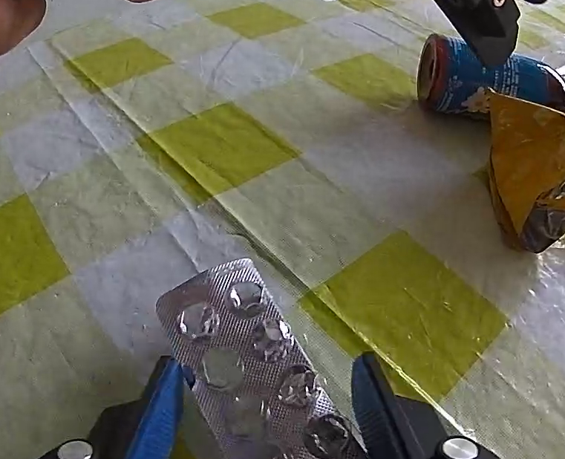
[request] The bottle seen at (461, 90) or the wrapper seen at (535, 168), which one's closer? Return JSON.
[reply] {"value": "wrapper"}
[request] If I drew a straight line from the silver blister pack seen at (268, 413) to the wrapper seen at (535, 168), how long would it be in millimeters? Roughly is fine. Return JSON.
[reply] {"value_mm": 148}
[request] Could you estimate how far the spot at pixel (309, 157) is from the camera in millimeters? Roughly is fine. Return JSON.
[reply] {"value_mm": 203}
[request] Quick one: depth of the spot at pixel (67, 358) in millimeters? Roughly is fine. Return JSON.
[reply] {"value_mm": 129}
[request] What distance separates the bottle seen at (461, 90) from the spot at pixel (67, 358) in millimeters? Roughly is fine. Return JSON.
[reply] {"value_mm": 212}
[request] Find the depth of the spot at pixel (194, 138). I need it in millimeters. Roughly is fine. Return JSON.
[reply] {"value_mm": 208}
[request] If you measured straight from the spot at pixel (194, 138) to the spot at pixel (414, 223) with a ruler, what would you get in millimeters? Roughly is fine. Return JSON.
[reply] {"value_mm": 106}
